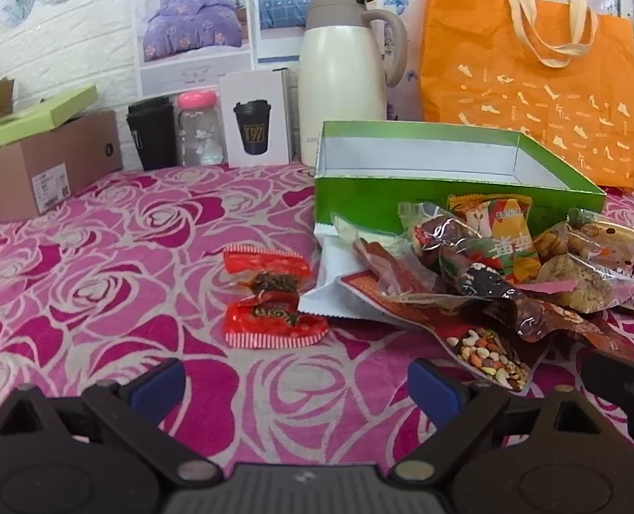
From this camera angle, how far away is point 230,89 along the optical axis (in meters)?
0.490

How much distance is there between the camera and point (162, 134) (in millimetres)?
552

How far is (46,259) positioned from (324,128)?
0.370 meters

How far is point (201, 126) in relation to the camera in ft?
1.806

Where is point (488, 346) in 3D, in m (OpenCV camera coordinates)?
(0.091, 0.047, 0.179)

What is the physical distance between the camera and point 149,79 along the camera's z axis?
0.545m

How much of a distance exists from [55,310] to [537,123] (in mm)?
626

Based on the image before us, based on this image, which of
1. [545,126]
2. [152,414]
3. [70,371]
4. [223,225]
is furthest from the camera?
[545,126]

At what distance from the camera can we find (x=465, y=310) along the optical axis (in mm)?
203

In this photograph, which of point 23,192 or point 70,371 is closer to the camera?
point 70,371

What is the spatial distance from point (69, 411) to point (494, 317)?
8.06 inches

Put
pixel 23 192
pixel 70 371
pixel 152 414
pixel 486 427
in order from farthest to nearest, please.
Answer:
pixel 23 192
pixel 70 371
pixel 152 414
pixel 486 427

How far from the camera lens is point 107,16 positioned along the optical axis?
48.8cm

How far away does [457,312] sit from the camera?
0.656 ft

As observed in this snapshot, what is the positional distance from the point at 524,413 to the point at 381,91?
491 millimetres

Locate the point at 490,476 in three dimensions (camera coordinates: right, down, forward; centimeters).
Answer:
(3.1, 3.8, 5.2)

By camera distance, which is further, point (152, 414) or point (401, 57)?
point (401, 57)

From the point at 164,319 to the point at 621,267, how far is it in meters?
0.374

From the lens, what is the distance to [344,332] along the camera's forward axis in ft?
0.746

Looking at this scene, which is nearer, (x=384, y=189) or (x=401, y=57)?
(x=384, y=189)

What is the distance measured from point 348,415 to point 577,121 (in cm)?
53.8

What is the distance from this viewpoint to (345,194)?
292 millimetres

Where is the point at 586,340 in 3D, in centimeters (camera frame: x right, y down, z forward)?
(15.0, 4.4, 16.2)
